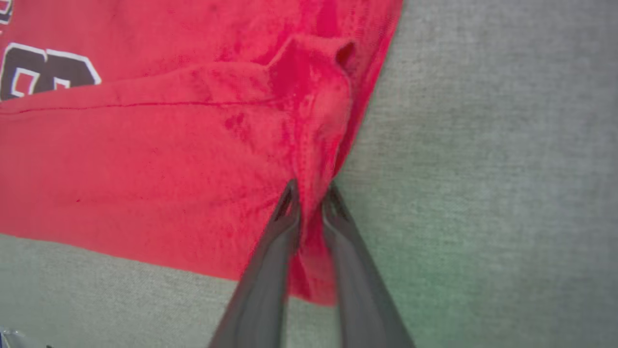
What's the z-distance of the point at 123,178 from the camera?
11.2 cm
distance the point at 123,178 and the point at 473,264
15.8 cm
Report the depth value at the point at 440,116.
8.7 cm
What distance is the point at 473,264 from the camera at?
8.9 cm
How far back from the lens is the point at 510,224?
8.5 cm
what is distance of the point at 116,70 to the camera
10.9 cm
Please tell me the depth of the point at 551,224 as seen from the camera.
8.3 cm
